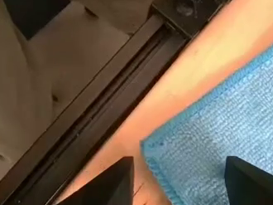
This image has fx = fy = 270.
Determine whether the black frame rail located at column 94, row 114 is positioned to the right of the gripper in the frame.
No
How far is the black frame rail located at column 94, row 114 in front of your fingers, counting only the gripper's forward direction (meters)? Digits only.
0.008
